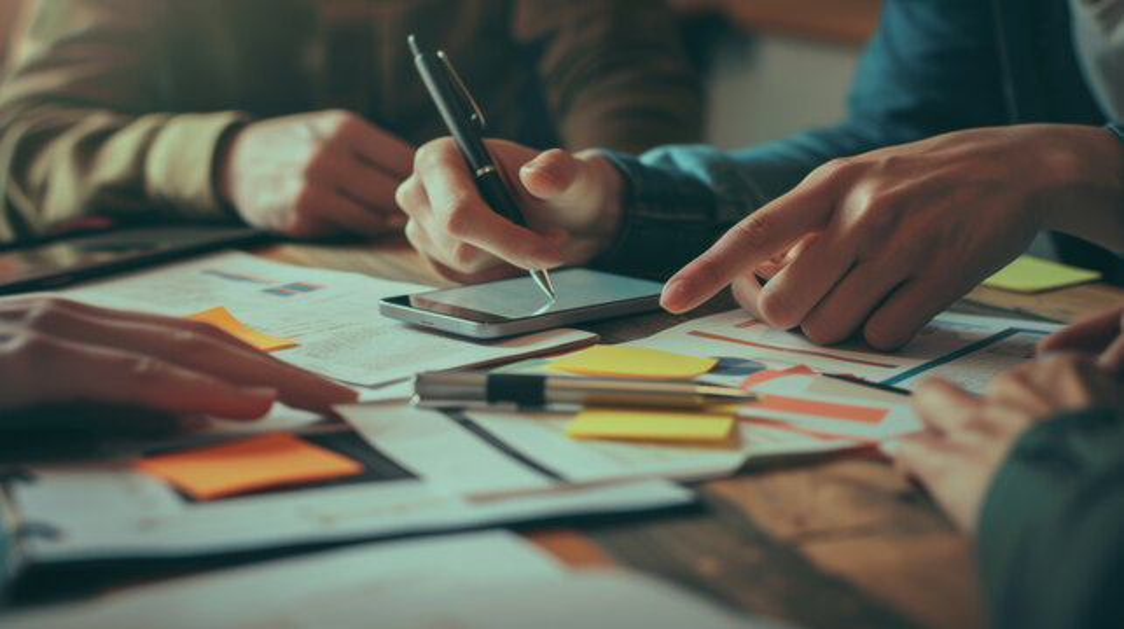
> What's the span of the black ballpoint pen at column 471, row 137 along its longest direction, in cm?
16 centimetres.
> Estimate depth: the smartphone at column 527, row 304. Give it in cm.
62 centimetres.
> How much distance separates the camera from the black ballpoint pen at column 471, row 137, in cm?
68 centimetres.
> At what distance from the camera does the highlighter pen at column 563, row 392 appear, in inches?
19 inches.
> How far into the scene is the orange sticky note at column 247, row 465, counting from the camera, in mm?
431 millimetres.
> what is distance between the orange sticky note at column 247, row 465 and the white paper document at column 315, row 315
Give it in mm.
205 millimetres.
